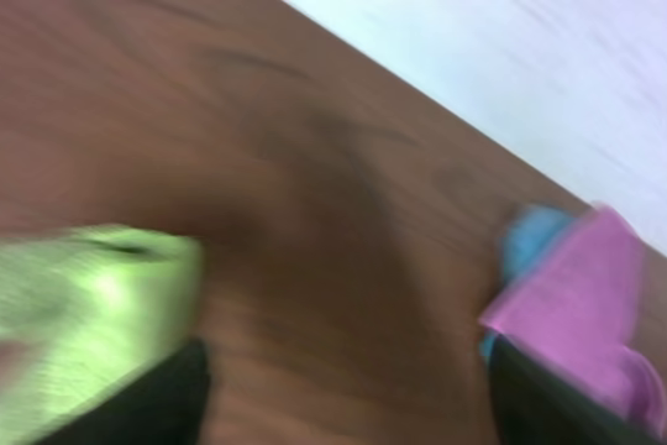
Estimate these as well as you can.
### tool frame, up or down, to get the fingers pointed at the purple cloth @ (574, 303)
down

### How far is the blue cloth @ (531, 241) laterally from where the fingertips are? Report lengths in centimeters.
right 18.7 centimeters

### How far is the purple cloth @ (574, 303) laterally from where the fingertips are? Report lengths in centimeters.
right 21.0 centimeters

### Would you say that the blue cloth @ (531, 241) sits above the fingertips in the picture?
yes

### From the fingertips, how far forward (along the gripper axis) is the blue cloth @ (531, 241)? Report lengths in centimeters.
roughly 28.3 centimeters

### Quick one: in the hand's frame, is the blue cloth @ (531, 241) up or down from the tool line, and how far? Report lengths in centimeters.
down 11.3 centimeters

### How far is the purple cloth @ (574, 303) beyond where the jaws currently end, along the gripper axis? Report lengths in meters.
roughly 0.228 meters

